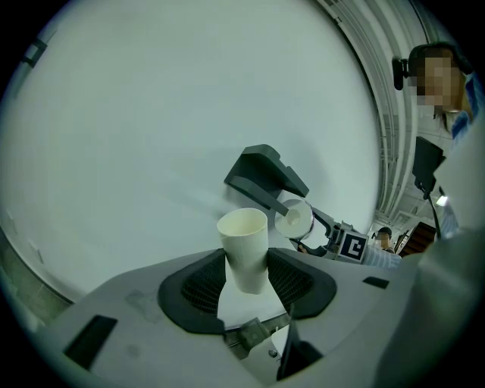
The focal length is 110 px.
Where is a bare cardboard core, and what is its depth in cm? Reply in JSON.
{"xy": [301, 226], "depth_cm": 26.2}
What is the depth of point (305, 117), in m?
0.31
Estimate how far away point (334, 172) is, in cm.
45.9
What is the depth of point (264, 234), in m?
0.08
